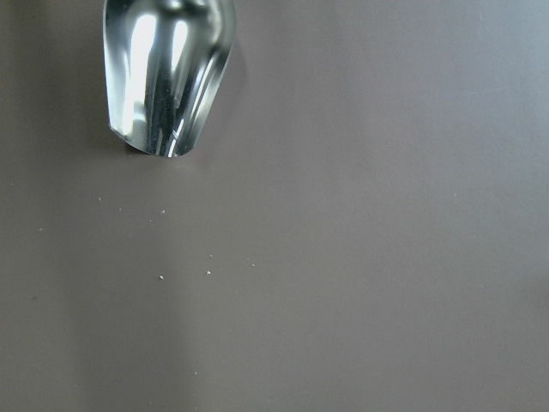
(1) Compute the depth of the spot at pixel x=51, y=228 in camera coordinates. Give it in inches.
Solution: Approximately 12.9 inches.
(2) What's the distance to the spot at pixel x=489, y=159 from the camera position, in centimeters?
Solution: Approximately 34.2 centimeters.
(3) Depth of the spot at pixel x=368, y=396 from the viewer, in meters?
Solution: Approximately 0.345 meters.
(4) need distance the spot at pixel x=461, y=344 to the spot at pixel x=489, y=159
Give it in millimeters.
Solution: Approximately 163 millimeters.
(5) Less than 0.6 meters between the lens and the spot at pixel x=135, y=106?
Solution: Yes.
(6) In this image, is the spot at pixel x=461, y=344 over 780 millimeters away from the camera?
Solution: No.
